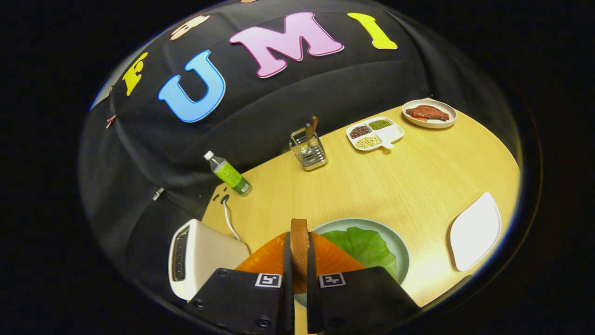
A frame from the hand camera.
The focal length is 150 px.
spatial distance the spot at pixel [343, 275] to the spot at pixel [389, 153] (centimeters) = 35.4
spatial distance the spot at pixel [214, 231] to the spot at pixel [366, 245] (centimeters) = 26.7
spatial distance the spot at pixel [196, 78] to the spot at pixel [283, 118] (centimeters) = 42.4
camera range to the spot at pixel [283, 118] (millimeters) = 541
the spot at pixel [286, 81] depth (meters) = 0.438
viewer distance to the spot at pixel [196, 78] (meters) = 0.360
